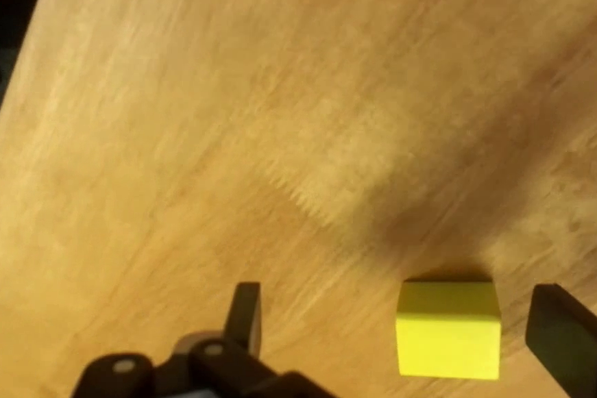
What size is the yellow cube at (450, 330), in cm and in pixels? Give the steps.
Real span ≈ 3.3 cm
Endpoints: (396, 329), (500, 331)
Apparent span = √((500 − 396)² + (331 − 329)²) = 104 px
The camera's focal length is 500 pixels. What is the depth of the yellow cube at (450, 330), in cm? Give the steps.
Distance from the camera = focal length × real span / apparent span = 500 × 3.3 / 104 = 15.9 cm
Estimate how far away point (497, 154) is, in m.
0.162
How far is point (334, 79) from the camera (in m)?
0.162
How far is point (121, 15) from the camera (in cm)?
16.7
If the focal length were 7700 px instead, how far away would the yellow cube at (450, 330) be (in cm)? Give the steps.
Distance from the camera = focal length × real span / apparent span = 7700 × 3.3 / 104 = 244.3 cm
